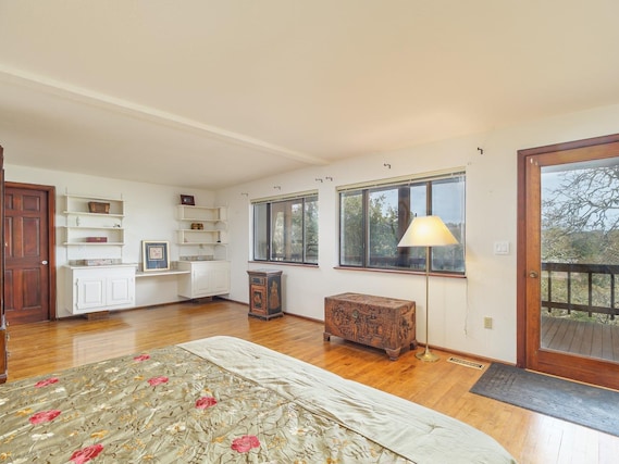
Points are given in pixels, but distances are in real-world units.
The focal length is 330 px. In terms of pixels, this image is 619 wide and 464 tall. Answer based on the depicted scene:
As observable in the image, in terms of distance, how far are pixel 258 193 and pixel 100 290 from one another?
2950mm

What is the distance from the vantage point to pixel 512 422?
2.19 metres

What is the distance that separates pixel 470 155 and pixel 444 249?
3.45ft

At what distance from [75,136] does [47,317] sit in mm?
3336

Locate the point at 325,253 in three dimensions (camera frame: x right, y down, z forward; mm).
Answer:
(241, 322, 4807)

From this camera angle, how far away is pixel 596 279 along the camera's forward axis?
279cm

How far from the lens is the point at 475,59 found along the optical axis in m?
2.02

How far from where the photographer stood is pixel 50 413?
1.14 metres

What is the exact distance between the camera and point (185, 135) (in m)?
3.40

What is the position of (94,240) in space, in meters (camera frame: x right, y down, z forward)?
(-3.57, 0.15, 5.44)

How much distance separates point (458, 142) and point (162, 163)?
386 centimetres

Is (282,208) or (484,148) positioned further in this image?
(282,208)

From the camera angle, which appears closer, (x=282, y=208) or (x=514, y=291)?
(x=514, y=291)

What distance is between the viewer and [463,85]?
2.36 m

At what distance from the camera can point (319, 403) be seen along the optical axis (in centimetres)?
120

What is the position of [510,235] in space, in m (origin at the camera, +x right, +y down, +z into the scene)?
(1.98, 0.03, 3.18)

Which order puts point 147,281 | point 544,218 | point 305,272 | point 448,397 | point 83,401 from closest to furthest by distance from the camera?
point 83,401 → point 448,397 → point 544,218 → point 305,272 → point 147,281

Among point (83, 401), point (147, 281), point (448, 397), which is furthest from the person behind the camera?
point (147, 281)

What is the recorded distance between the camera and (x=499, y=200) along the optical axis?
325 centimetres

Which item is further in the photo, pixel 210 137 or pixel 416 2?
pixel 210 137

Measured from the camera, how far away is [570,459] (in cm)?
183

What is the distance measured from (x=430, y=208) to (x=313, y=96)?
6.59ft

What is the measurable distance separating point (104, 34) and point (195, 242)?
16.9 ft
